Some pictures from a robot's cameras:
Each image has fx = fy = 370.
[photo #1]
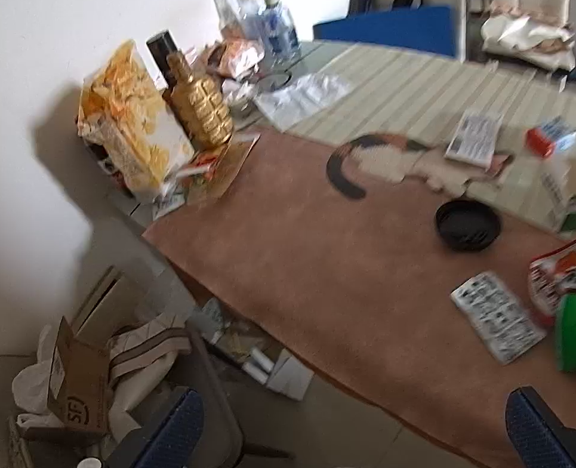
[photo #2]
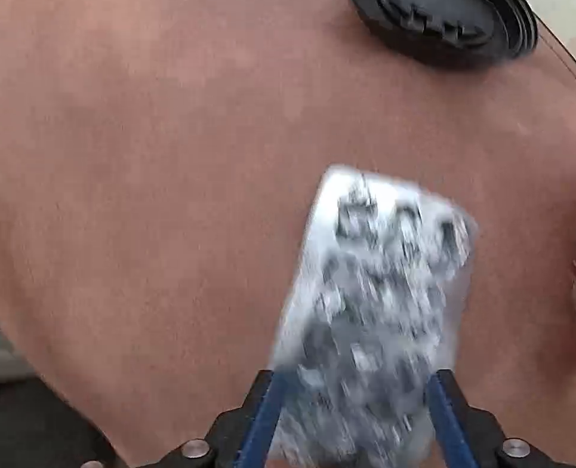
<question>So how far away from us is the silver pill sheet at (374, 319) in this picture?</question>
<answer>Approximately 11.8 cm.</answer>
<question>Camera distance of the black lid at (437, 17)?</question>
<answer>Roughly 15.5 cm from the viewpoint.</answer>
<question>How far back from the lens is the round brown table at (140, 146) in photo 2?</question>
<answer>About 15.7 cm.</answer>
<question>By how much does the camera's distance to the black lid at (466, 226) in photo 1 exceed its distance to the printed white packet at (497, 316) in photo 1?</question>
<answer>Roughly 8.5 cm.</answer>
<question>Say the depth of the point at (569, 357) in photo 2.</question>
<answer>It's 13.6 cm away.</answer>
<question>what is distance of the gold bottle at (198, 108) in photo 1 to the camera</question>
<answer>Estimated at 66.1 cm.</answer>
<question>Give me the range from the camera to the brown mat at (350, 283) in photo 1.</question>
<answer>Somewhere near 45.8 cm.</answer>
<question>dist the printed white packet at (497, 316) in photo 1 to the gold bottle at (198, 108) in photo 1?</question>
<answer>~60.7 cm</answer>
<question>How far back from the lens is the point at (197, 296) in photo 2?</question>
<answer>14.9 cm from the camera.</answer>
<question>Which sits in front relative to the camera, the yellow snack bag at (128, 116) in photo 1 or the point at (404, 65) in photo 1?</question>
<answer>The closer one is the yellow snack bag at (128, 116) in photo 1.</answer>
